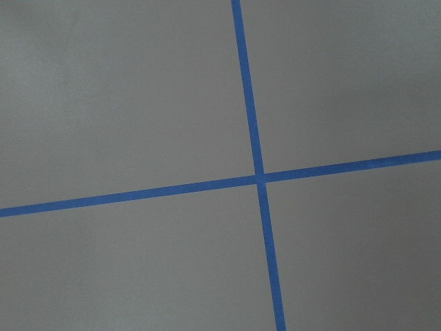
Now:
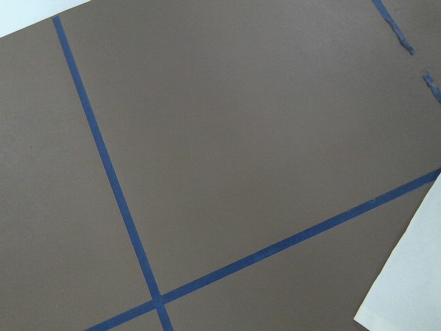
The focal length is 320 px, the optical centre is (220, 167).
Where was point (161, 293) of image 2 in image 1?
[265, 172]
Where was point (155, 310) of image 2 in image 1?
[255, 185]
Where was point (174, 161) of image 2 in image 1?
[310, 45]
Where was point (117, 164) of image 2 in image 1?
[249, 33]
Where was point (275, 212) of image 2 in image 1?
[404, 126]
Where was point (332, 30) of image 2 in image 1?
out of view
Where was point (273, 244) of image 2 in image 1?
[392, 156]
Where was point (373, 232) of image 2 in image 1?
out of view
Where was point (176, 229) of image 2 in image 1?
[295, 115]
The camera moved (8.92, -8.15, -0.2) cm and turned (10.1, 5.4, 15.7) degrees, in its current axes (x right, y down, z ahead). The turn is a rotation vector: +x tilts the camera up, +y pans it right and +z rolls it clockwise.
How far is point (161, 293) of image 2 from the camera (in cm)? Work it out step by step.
Match in image 1: (265, 172)
Lens distortion: small
With the camera's turn undone = (265, 172) rotated by (-10.1, -5.4, -15.7) degrees = (243, 220)
Shift in x = 243 - 161 = 82 px
Pixels from centre = 243 - 220 = 23 px
Depth = (focal length * move right - pixels from centre * move ahead) / shift = (320 * 8.92 - 23 * (-0.2)) / 82 = (2854.4 - (-4.6)) / 82 = 2859 / 82 = 34.9 cm
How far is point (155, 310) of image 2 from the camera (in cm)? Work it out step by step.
Match in image 1: (255, 185)
Lens distortion: small
With the camera's turn undone = (255, 185) rotated by (-10.1, -5.4, -15.7) degrees = (237, 235)
Shift in x = 237 - 155 = 82 px
Pixels from centre = 237 - 220 = 17 px
Depth = (focal length * move right - pixels from centre * move ahead) / shift = (320 * 8.92 - 17 * (-0.2)) / 82 = (2854.4 - (-3.4)) / 82 = 2857.8 / 82 = 34.9 cm
